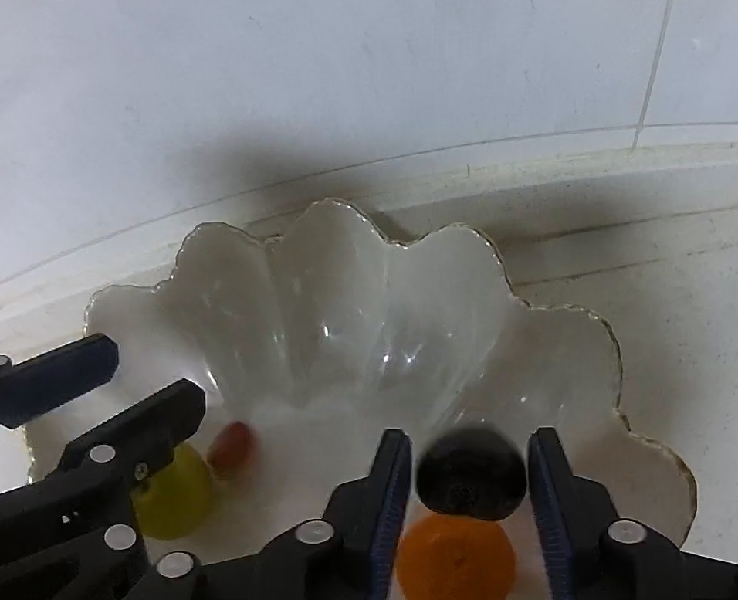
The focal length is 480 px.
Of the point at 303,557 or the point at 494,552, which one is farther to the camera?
the point at 494,552

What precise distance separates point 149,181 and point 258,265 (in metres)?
0.077

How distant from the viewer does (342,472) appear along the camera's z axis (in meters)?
0.206

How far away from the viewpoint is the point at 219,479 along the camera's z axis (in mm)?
208

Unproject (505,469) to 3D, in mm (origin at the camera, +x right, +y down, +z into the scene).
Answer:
(30, 39, 101)

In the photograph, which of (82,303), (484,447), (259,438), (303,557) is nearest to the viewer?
(303,557)

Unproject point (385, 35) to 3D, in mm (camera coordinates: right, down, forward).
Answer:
(2, -108, 173)

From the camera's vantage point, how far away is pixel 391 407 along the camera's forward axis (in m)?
0.213

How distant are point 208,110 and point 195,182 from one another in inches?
1.74

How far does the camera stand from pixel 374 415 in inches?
8.45

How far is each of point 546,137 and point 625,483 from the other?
0.561ft

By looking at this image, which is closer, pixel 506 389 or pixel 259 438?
pixel 506 389

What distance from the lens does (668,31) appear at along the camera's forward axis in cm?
16.3

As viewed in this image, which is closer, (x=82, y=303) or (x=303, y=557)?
(x=303, y=557)

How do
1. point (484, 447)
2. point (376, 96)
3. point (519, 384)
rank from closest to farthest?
1. point (484, 447)
2. point (519, 384)
3. point (376, 96)

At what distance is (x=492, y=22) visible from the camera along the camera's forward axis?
169 mm

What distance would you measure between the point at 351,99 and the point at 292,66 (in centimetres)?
3.2

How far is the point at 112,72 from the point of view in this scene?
0.551ft

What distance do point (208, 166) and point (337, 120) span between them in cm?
6.8

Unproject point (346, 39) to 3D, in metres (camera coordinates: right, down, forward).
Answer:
(-0.013, -0.105, 0.174)

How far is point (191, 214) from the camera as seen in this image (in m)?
0.245

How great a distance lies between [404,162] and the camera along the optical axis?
0.231 m

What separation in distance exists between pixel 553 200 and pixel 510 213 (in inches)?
0.99
